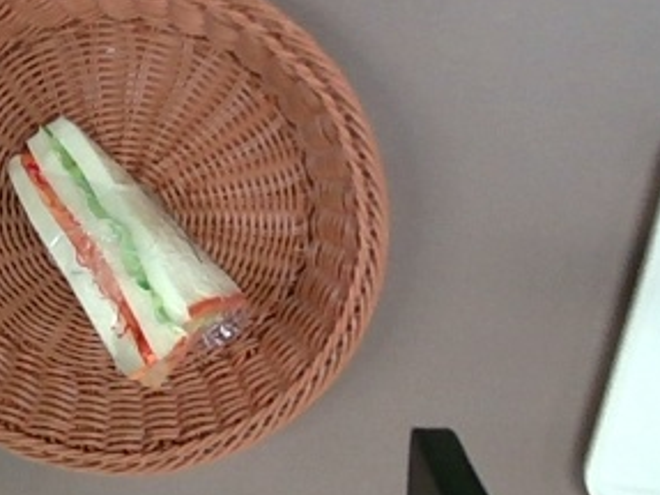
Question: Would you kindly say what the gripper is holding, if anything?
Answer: Nothing that can be seen.

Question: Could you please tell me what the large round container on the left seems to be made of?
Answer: It seems to be made of woven wicker or a similar wicker-like material.

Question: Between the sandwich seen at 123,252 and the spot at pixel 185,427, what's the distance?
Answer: ~14.0 centimeters

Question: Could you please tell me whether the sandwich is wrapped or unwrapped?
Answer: The sandwich appears to be wrapped in clear plastic.

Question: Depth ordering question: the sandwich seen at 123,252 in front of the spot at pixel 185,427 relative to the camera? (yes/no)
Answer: Yes

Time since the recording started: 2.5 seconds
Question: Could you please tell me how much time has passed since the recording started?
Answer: 2.5 seconds

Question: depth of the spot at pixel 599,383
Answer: ~58.9 centimeters

